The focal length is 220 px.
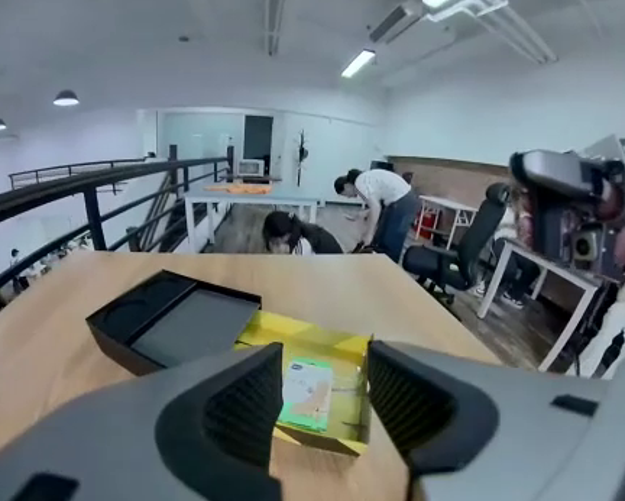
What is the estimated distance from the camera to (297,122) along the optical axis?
4.549 meters

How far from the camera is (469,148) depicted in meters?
2.661

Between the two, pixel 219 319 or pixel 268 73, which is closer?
pixel 219 319

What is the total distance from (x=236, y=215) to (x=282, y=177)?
1.748 meters

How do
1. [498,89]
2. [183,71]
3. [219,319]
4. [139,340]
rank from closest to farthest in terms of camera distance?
[139,340] < [219,319] < [498,89] < [183,71]

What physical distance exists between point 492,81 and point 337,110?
3328 mm

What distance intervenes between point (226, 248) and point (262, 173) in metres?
1.537

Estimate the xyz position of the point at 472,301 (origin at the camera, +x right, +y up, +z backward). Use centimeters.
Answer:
(154.8, -51.8, -182.1)

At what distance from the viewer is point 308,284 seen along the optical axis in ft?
2.053

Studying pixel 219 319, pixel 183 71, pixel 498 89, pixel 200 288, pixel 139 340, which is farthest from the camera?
pixel 183 71

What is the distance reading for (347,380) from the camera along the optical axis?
0.330 metres

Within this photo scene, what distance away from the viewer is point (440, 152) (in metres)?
3.246

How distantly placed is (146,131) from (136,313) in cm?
644.2

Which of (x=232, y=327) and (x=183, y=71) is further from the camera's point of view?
(x=183, y=71)

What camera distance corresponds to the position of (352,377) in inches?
13.21

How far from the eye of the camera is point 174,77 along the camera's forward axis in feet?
11.624

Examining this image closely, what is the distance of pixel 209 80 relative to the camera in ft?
12.333

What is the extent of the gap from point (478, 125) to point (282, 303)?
3.677 meters

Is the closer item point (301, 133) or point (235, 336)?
point (235, 336)

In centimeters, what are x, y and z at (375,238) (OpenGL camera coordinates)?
(53.4, 10.2, -180.7)

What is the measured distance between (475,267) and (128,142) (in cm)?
673.5

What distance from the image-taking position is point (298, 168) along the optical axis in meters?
4.889

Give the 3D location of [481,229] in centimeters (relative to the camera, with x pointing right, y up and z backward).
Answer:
(115.6, 13.3, -127.0)
